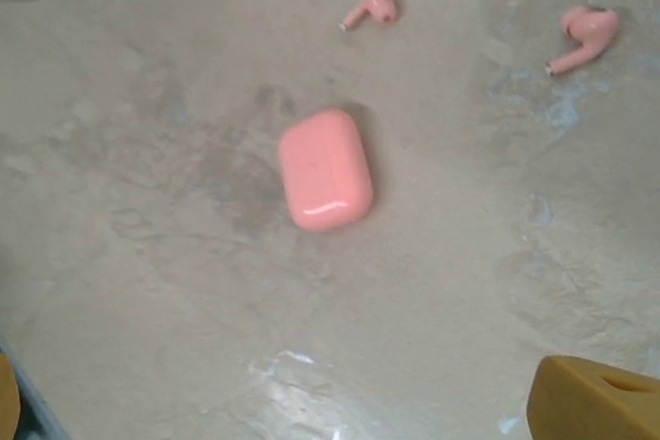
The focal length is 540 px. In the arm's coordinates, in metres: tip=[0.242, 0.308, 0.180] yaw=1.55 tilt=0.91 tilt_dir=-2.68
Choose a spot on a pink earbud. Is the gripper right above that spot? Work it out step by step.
Pink earbud: pixel (378, 3)
Spot straight below the gripper: (474, 365)
Error right in the picture ≈ -0.025 m
Error up in the picture ≈ 0.178 m
Picture right, in the arm's axes = (cos(yaw), sin(yaw)) = (cos(1.55), sin(1.55)) = (0.021, 1.000)
Picture up, in the arm's axes = (-sin(yaw), cos(yaw)) = (-1.000, 0.021)
Move = error right × picture right + error up × picture up = -0.025 × (0.021, 1.000) + 0.178 × (-1.000, 0.021) = (-0.179, -0.021) m
Target = tip + move = (0.242, 0.308) + (-0.179, -0.021) = (0.063, 0.287) m
Length of the move = √((-0.179)² + (-0.021)²) = 0.180 m
Lined up (within 0.02 m)? 0.180 ≥ 0.02, so no
